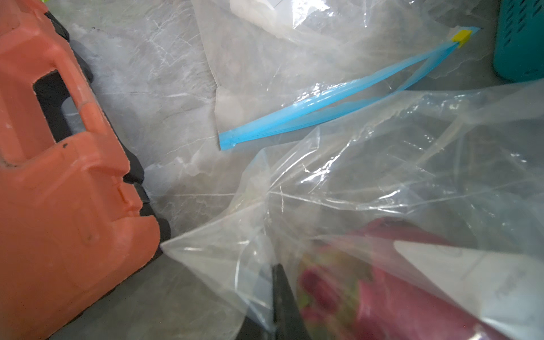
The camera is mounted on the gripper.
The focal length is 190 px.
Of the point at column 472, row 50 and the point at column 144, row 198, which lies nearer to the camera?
the point at column 144, row 198

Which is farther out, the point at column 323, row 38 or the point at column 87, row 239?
the point at column 323, row 38

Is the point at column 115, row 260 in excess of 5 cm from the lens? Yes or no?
yes

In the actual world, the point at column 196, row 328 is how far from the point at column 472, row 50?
35.7 cm

